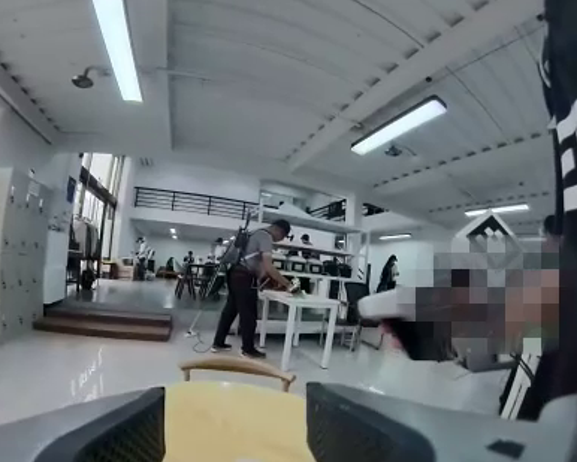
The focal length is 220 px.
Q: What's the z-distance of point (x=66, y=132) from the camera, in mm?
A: Depth: 2490 millimetres.
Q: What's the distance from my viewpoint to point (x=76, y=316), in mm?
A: 2021 millimetres or so.
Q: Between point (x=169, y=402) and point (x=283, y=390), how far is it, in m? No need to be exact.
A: roughly 0.43 metres
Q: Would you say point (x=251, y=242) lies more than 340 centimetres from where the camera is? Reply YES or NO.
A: NO.
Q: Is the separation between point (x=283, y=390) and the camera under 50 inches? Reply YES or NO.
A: YES.
